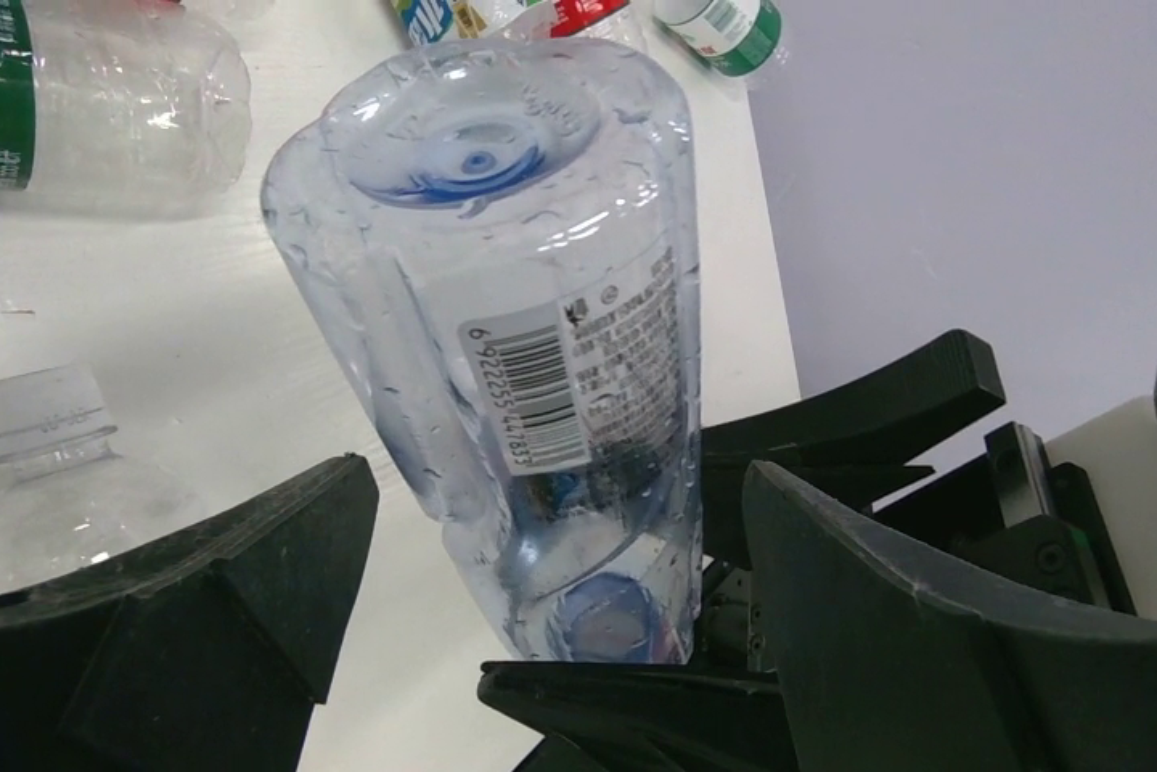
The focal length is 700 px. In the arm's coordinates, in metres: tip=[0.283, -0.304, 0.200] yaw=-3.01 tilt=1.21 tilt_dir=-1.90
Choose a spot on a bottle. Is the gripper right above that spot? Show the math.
Bottle: at (481, 192)
Going straight down, the gripper lands at: (199, 466)
Error right in the picture ~ -0.058 m, ignoring height (the point only appears right of the landing spot because of the viewpoint)
Error up in the picture ~ 0.033 m
Picture right, in the arm's axes = (cos(yaw), sin(yaw)) = (cos(-3.01), sin(-3.01)) = (-0.991, -0.131)
Picture up, in the arm's axes = (-sin(yaw), cos(yaw)) = (0.131, -0.991)
Move = error right * picture right + error up * picture up = -0.058 * (-0.991, -0.131) + 0.033 * (0.131, -0.991) = (0.062, -0.025) m
New position = tip + move = (0.283, -0.304) + (0.062, -0.025) = (0.345, -0.329) m
Distance to move = sqrt(0.062**2 + (-0.025)**2) = 0.067 m
Lined up (within 0.02 m)? 0.067 >= 0.02, so no
